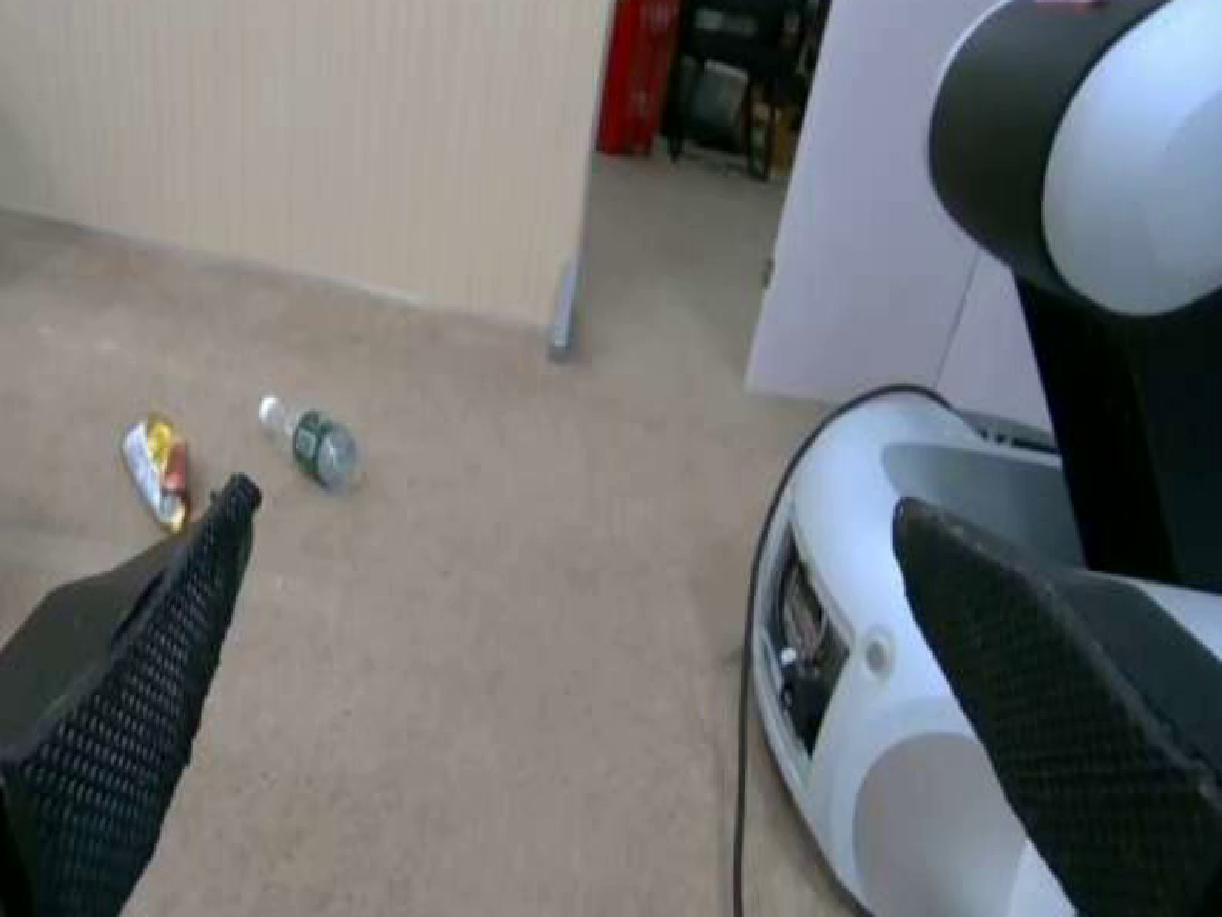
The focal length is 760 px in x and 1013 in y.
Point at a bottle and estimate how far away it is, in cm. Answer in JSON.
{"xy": [326, 451], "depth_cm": 95.6}
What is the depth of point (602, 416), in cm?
130.0
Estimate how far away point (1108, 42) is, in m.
0.447
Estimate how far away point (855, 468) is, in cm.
70.0
